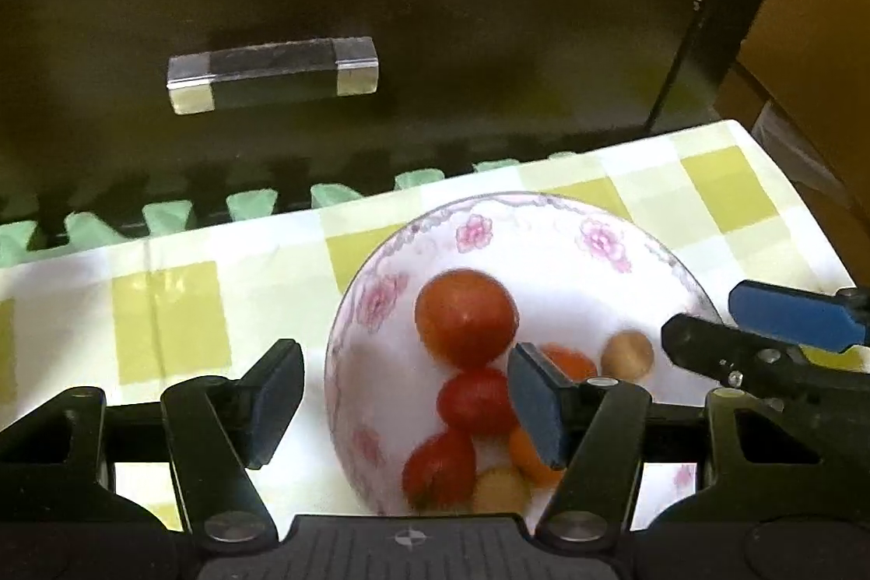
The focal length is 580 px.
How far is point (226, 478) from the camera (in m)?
0.072
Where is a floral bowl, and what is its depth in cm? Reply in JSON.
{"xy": [606, 239], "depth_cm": 27.7}
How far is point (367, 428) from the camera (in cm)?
22.0
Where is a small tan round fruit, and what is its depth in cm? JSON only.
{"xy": [627, 356], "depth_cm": 24.0}
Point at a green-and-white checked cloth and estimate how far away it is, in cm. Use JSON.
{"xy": [170, 317], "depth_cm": 25.7}
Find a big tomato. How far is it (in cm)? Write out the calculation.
Location: (465, 317)
Endpoints: (438, 274), (493, 359)
Size in pixels = sqrt((493 - 438)^2 + (359 - 274)^2) = 101 px
Real size ≈ 4.1 cm
Distance from the camera = focal length * real size / size in pixels = 580 * 4.1 / 101 = 23.5 cm
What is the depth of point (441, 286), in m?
0.234
